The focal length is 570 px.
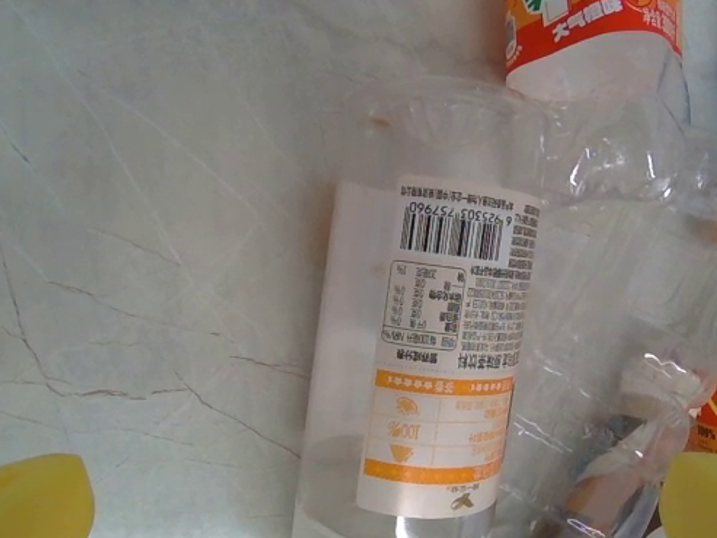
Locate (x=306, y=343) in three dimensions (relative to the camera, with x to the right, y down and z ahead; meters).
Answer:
(-0.017, 0.024, 0.182)

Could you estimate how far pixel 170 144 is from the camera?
15.7 cm

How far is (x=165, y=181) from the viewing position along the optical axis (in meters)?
0.157

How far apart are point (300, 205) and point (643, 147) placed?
10.4cm

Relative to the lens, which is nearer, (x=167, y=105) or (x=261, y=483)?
(x=167, y=105)

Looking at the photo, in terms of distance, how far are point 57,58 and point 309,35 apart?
0.228 ft

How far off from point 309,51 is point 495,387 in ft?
0.367

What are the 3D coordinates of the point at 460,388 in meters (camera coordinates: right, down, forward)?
(0.025, 0.030, 0.140)

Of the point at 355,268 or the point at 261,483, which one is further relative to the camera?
the point at 261,483

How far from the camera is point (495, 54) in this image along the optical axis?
0.675 ft

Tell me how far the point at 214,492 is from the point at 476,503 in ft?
0.258

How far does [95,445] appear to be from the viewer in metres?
0.156

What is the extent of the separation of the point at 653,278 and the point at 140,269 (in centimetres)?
22.3

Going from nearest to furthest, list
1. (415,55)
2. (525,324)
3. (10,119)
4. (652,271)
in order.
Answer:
(10,119), (415,55), (525,324), (652,271)

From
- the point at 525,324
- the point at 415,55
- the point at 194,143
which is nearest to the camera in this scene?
the point at 194,143

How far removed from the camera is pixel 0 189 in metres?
0.140

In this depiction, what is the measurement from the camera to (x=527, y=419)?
229mm

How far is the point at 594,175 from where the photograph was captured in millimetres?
171

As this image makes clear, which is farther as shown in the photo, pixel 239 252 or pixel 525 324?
pixel 525 324

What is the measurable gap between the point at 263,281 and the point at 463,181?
69mm

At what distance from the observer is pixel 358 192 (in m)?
0.154

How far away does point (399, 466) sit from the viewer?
5.50 inches

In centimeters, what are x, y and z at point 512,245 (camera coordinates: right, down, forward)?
(3.9, -0.6, 14.3)
